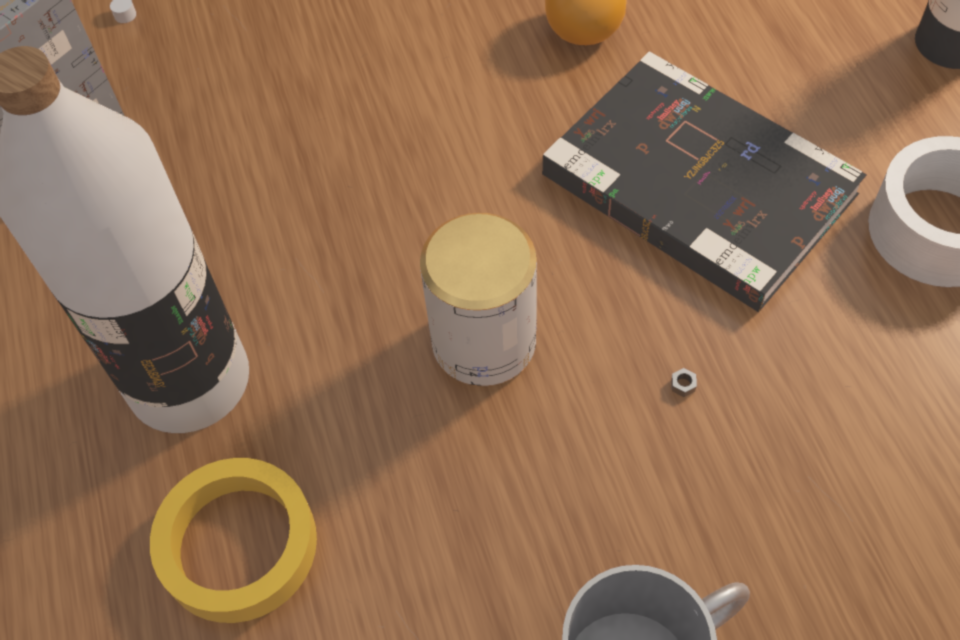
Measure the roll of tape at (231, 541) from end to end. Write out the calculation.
Actual span ≈ 10.2 cm
Opposite edges: (175, 598), (293, 480)
Span in pixels = sqrt((293 - 175)^2 + (598 - 480)^2) = 167 px
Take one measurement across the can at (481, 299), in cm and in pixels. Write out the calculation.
Actual span ≈ 7.0 cm
Opposite edges: (425, 299), (535, 299)
Span in pixels = 535 - 425 = 110 px
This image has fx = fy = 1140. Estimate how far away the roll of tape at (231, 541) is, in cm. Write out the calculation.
Distance from the camera = focal length * actual span / span in pixels = 1140 * 10.2 / 167 = 69.6 cm
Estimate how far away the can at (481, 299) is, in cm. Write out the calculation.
Distance from the camera = focal length * actual span / span in pixels = 1140 * 7.0 / 110 = 72.5 cm
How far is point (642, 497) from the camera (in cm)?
74.6
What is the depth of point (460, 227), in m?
0.73
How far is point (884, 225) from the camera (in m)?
0.82
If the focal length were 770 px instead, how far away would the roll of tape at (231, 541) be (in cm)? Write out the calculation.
Distance from the camera = focal length * actual span / span in pixels = 770 * 10.2 / 167 = 47.0 cm
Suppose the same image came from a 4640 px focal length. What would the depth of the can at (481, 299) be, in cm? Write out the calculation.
Distance from the camera = focal length * actual span / span in pixels = 4640 * 7.0 / 110 = 295.3 cm
